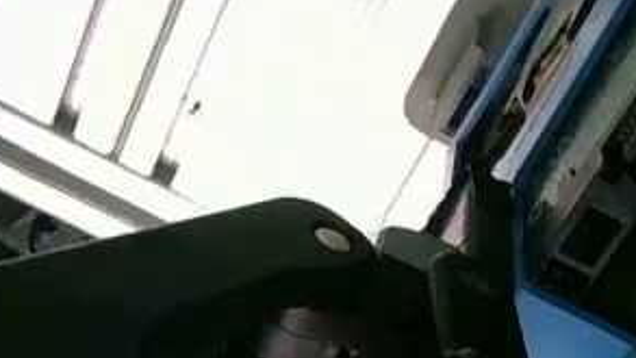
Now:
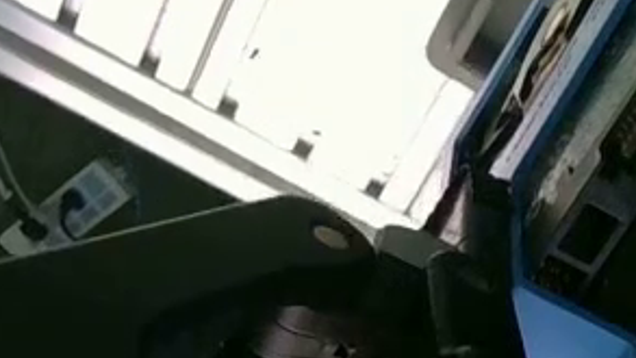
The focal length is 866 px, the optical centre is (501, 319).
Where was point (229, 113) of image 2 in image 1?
[165, 179]
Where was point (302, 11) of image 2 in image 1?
[252, 58]
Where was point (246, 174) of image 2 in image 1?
hidden
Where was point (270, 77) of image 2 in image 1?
[215, 135]
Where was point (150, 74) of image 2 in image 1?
[67, 134]
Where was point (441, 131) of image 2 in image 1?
[426, 199]
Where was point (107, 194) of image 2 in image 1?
hidden
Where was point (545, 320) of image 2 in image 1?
moved
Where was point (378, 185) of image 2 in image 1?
hidden
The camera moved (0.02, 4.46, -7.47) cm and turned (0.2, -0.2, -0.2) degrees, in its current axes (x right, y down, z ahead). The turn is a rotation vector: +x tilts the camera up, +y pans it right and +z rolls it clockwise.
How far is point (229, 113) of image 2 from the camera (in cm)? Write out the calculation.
Same point in image 1: (165, 179)
Lens distortion: small
With the camera's turn undone = (165, 179) rotated by (-0.2, 0.2, 0.2) degrees = (169, 181)
Parallax in y = 181 - 113 = 68 px
Pixels from centre = 181 - 319 = -138 px
Depth = (focal length · move down - pixels from centre · move ahead) / parallax = (866 · 4.46 - (-138) · (-7.47)) / 68 = (3862.36 - 1030.86) / 68 = 2831.5 / 68 = 41.6 cm
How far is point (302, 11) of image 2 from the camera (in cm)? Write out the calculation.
Same point in image 1: (252, 58)
Lens distortion: small
With the camera's turn undone = (252, 58) rotated by (-0.2, 0.2, 0.2) degrees = (256, 61)
Parallax in y = 61 - 11 = 50 px
Pixels from centre = 61 - 319 = -258 px
Depth = (focal length · move down - pixels from centre · move ahead) / parallax = (866 · 4.46 - (-258) · (-7.47)) / 50 = (3862.36 - 1927.26) / 50 = 1935.1 / 50 = 38.7 cm
